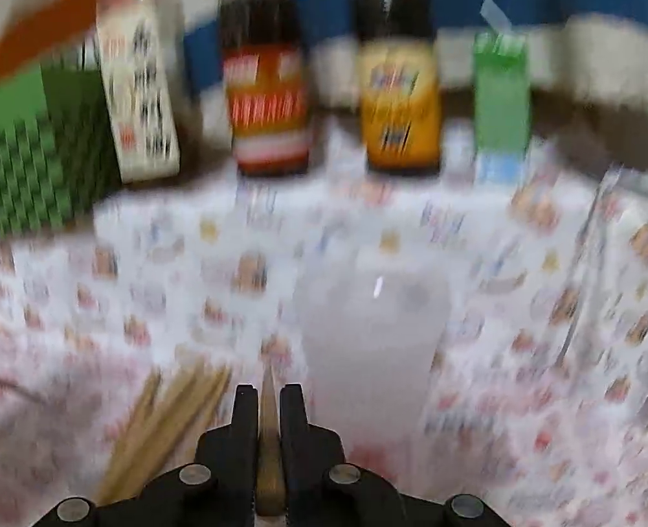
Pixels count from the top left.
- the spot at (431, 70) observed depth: 248 millimeters
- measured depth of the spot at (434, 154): 273 millimeters
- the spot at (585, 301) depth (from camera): 282 millimeters
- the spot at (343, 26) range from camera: 268 millimeters
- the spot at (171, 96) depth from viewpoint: 280 millimeters
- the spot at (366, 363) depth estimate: 203 millimeters
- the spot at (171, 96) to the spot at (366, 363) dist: 246 millimeters
